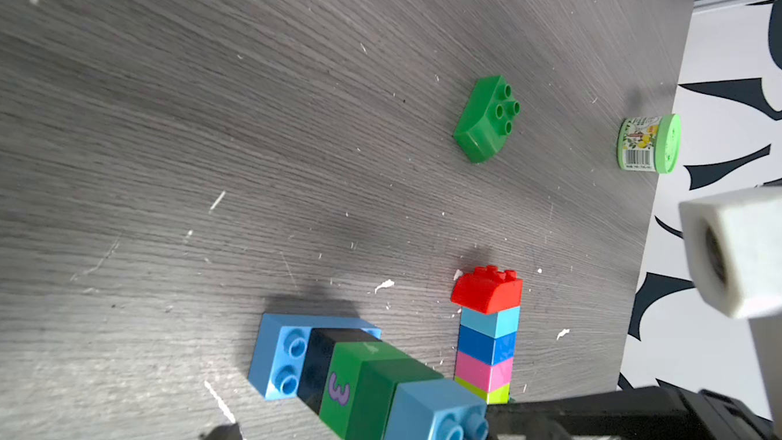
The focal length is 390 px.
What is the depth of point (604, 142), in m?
0.46
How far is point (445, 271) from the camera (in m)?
0.28
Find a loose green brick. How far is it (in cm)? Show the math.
Location: (484, 120)
Edge pixels: (465, 109), (512, 130)
Size in the image = sqrt((512 - 465)^2 + (130 - 109)^2) = 51 px
True size ≈ 3.5 cm
Depth = focal length * true size / size in the image = 390 * 3.5 / 51 = 26.8 cm
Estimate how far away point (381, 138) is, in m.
0.22
